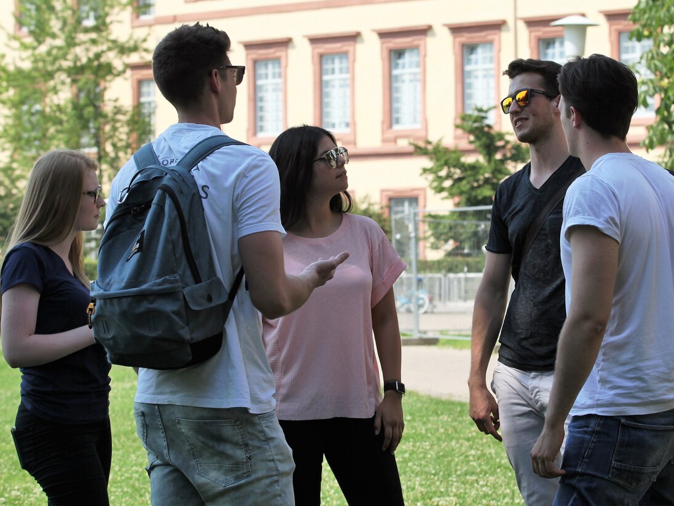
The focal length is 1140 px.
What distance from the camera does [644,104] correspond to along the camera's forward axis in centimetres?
1282

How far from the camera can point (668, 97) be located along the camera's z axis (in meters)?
13.6

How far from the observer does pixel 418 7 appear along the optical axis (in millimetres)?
38935

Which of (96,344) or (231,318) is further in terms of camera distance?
(96,344)

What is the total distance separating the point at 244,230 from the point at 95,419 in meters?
1.23

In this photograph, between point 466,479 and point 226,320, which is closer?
point 226,320

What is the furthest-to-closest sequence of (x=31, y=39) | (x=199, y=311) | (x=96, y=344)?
(x=31, y=39)
(x=96, y=344)
(x=199, y=311)

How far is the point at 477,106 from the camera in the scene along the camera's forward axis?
33.3 meters

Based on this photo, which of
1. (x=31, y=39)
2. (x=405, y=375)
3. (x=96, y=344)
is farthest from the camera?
(x=31, y=39)

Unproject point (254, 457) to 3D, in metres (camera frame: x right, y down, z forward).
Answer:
(-0.20, 0.50, 2.78)

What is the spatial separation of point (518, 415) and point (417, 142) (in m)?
35.4

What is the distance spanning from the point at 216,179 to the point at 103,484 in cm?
132

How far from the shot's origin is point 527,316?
3.72m

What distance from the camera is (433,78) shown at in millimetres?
38764

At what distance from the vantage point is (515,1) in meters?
37.5

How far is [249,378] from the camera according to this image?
2.82 metres

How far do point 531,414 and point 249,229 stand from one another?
1426 mm

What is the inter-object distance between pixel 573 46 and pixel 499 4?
84.6 ft

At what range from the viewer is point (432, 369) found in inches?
530

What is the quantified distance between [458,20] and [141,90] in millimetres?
13290

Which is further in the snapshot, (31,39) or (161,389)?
(31,39)

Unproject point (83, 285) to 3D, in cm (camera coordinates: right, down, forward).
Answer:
(-85, 11, 385)

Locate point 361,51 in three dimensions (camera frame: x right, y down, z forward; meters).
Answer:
(0.85, -7.06, 39.74)
